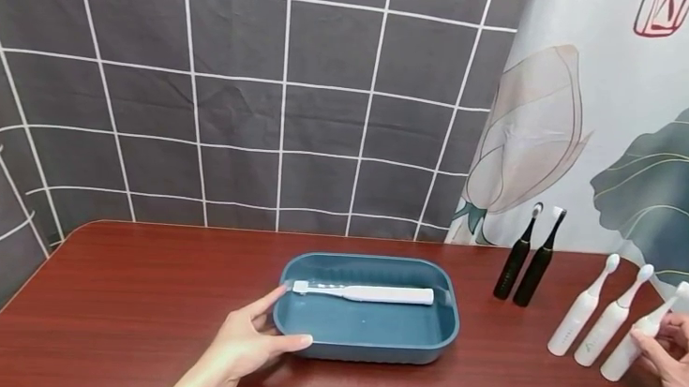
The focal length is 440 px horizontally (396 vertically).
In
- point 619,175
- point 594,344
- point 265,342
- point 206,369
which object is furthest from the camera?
point 619,175

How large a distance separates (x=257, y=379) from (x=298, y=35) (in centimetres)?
49.6

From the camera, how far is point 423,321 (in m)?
0.643

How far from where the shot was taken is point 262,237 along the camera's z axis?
0.795m

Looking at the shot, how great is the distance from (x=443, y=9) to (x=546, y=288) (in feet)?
1.677

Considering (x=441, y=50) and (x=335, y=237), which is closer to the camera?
(x=441, y=50)

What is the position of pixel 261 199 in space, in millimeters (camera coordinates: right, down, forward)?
(-137, 10, 747)

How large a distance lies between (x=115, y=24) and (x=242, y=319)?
0.443m

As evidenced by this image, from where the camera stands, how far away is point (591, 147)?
2.204 ft

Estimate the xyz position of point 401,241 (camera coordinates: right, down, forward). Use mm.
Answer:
(106, 97, 807)

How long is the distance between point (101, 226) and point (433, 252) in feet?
1.865

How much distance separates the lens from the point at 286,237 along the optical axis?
79.9cm

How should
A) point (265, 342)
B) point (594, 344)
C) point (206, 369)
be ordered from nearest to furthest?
point (206, 369) → point (265, 342) → point (594, 344)

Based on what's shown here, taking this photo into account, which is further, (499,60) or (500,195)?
(500,195)

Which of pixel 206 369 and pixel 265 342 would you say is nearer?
pixel 206 369

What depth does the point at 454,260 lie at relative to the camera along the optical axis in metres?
0.769

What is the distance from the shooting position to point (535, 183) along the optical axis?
2.332 feet

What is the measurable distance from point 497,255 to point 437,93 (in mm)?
356

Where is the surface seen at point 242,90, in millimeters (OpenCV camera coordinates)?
(-143, -164, 626)

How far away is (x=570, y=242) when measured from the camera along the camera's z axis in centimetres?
77.4

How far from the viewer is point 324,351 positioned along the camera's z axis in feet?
1.914

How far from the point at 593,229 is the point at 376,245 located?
38.4 centimetres

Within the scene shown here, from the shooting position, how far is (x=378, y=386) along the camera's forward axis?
570 millimetres
